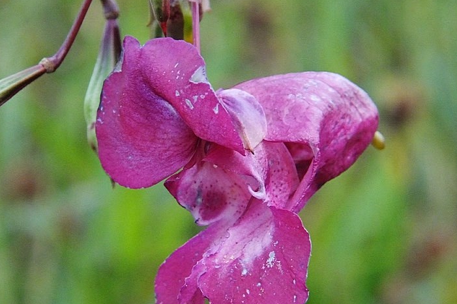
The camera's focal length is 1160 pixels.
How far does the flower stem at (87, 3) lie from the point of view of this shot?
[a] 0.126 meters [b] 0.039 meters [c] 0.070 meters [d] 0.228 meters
a
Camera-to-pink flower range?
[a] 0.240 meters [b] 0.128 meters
b
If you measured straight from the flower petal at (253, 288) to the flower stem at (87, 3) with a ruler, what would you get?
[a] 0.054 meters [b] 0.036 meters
b
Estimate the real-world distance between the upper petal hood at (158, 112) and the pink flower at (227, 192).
0.012 meters
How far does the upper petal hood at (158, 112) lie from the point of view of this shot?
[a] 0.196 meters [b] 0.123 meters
b
